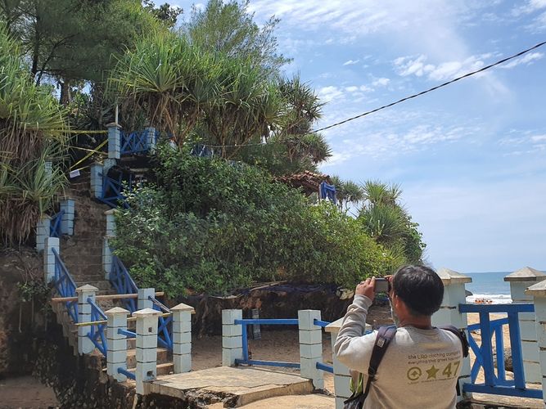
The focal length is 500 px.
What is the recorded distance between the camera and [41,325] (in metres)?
10.1

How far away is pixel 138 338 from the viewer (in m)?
7.31

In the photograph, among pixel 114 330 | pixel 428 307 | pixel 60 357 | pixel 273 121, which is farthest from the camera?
pixel 273 121

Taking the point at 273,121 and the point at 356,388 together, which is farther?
the point at 273,121

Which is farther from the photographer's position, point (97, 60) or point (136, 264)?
point (97, 60)

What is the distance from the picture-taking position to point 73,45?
16044 mm

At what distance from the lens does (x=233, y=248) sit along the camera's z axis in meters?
11.9

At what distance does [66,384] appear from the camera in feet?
29.7

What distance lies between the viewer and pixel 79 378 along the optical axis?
29.0ft

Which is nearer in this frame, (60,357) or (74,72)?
(60,357)

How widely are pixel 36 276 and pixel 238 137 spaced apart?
6.69 m

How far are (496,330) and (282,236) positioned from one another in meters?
7.03

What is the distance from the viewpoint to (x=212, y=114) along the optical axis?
13.9 metres

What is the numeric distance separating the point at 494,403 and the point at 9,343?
8922 mm

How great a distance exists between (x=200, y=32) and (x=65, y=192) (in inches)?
353

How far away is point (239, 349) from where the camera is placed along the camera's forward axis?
304 inches

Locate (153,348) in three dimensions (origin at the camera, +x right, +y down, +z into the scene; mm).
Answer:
(-1734, 2085, 7302)

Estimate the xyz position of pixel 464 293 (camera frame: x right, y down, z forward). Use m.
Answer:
(1.93, 0.89, 5.02)

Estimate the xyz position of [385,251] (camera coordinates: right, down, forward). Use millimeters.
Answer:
(3298, 1374, 14588)

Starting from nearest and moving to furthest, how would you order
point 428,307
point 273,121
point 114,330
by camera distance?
point 428,307, point 114,330, point 273,121

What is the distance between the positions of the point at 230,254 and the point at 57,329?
399cm

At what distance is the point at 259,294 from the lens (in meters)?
11.6

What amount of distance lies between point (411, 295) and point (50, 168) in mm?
11172
